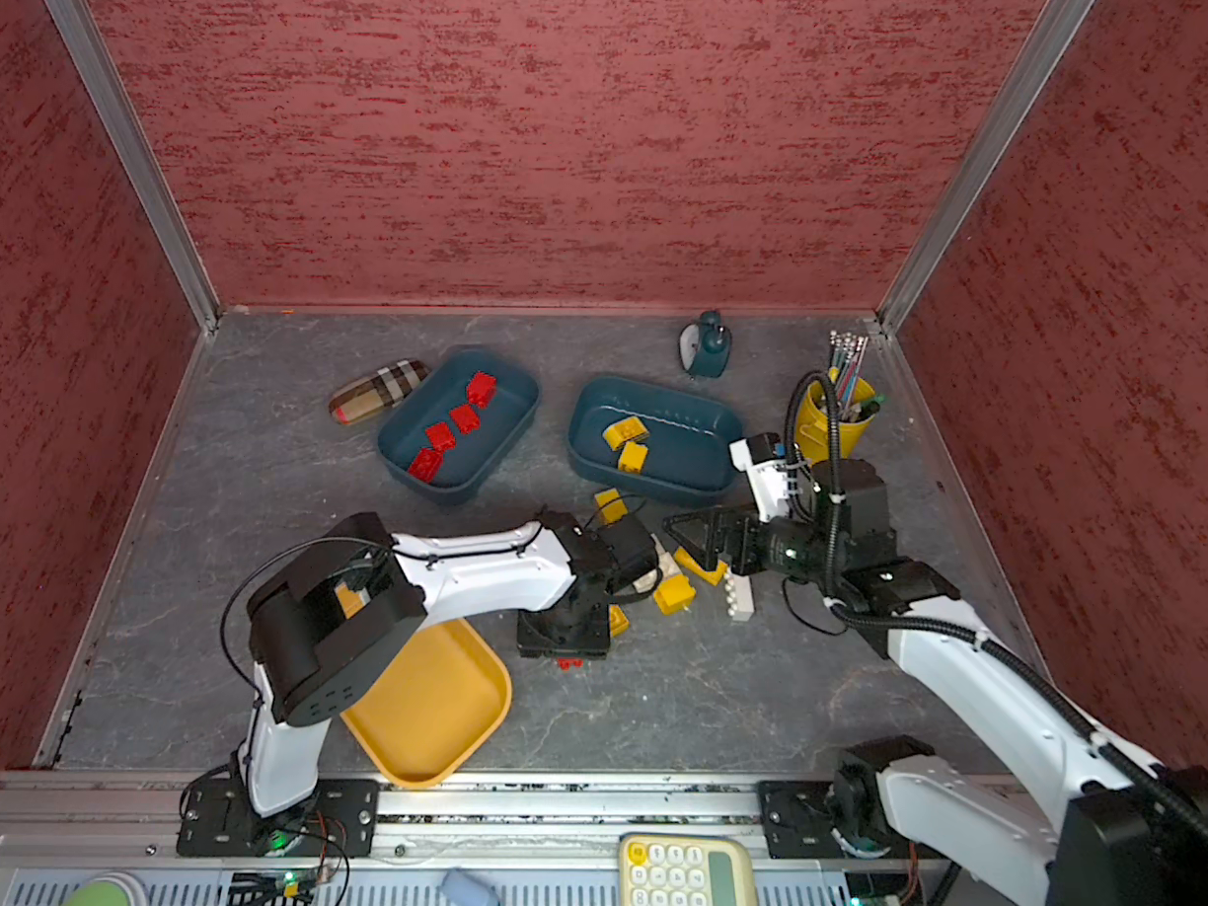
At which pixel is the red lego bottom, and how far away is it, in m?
(482, 388), 1.107 m
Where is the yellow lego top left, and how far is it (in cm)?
(631, 429), 107.5 cm
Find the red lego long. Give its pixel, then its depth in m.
(426, 461), 1.019 m
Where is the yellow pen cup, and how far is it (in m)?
(814, 421), 0.983 m
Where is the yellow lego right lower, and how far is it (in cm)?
(675, 592), 90.0 cm
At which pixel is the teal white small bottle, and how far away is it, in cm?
(705, 345), 110.3 cm
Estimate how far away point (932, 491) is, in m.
1.036
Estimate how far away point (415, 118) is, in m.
0.997
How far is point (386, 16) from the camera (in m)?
0.887
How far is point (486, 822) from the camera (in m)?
0.764
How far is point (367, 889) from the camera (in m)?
0.716
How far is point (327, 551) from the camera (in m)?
0.512
